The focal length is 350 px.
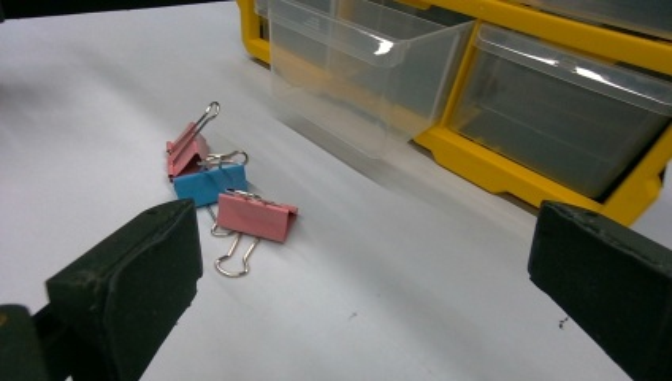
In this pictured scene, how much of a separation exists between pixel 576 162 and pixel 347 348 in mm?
186

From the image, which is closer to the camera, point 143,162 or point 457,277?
point 457,277

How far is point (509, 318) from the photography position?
0.179 m

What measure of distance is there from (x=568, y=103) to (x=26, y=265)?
0.313m

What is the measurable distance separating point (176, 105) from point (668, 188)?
0.434 metres

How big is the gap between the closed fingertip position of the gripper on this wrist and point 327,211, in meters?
0.113

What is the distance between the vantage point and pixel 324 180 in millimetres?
250

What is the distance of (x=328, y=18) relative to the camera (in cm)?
19.9

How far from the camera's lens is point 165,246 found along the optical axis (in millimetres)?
71

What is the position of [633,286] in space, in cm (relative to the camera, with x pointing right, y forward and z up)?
(5.7, 6.6, -1.9)

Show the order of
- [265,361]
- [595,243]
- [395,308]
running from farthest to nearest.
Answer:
[395,308] → [265,361] → [595,243]

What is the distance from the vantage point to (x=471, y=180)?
0.867 feet

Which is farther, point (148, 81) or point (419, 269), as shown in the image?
point (148, 81)

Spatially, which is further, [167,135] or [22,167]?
[167,135]

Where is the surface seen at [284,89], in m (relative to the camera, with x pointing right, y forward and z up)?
(-0.040, 0.267, 0.078)

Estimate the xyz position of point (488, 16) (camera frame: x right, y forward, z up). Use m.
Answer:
(0.097, 0.217, 0.110)

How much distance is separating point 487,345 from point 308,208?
0.412 ft

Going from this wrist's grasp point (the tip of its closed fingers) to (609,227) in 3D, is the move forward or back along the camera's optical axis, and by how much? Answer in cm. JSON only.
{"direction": "back", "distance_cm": 3.7}

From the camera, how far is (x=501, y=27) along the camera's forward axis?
21.7cm

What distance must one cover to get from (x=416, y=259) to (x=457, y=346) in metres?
0.053

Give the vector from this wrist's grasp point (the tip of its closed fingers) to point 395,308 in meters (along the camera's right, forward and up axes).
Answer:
(0.022, 0.063, -0.054)

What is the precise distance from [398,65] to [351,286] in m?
0.122

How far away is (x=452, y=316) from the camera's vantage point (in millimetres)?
176

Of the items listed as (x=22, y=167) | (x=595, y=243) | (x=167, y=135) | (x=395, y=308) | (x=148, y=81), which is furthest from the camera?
(x=148, y=81)

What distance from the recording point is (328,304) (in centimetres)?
17.3

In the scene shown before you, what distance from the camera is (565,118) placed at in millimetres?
215

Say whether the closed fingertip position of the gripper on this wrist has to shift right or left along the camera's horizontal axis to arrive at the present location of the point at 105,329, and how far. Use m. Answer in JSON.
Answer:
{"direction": "left", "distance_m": 0.046}
